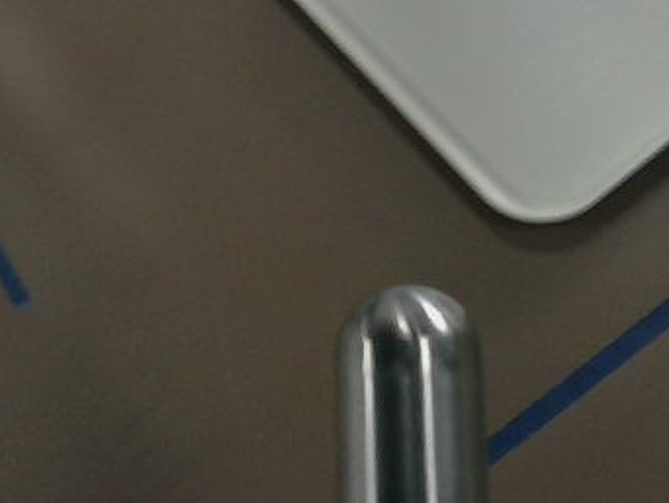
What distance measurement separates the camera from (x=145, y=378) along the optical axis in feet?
1.434

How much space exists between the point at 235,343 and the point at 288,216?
6.4cm

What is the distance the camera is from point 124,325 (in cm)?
44.7

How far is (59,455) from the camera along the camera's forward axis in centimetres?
44.0

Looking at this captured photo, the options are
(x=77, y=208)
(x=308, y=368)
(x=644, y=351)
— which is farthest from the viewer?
(x=77, y=208)

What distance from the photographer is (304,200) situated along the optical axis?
0.435m

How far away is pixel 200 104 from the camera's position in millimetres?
463

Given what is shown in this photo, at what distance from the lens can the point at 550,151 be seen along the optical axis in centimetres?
40.7

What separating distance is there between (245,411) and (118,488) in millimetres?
69

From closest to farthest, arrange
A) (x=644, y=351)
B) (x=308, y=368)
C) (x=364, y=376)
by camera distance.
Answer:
(x=364, y=376) → (x=644, y=351) → (x=308, y=368)

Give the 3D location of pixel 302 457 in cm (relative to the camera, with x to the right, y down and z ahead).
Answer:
(-1.4, 9.0, 40.9)

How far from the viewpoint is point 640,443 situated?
0.371m

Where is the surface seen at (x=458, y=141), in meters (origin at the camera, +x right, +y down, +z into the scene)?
(0.058, -0.051, 0.420)

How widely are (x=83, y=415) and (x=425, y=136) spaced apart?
0.688ft

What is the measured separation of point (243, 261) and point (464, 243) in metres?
0.106

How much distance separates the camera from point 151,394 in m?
0.435

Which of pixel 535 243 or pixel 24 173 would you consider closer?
pixel 535 243

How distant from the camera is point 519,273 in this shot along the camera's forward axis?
1.308 feet

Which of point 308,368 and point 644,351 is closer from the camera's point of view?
point 644,351

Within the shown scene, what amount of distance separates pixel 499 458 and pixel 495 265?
0.269 ft

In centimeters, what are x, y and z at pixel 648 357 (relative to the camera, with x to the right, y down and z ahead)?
(13.0, 4.3, 37.7)

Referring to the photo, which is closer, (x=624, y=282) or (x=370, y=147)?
(x=624, y=282)
